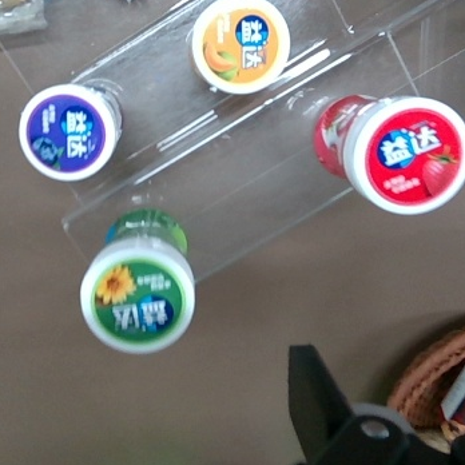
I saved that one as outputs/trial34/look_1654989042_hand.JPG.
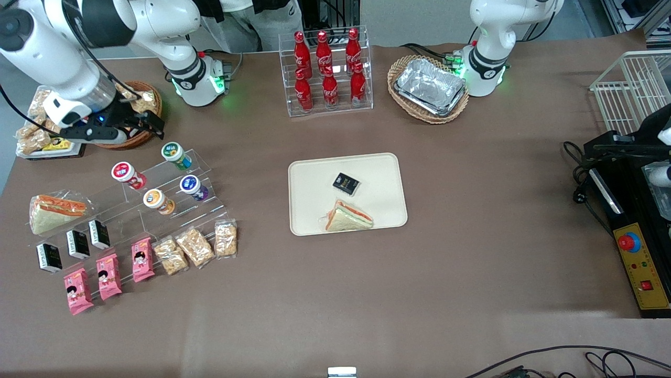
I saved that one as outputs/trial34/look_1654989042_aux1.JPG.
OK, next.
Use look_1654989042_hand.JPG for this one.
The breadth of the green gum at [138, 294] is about 5 cm.
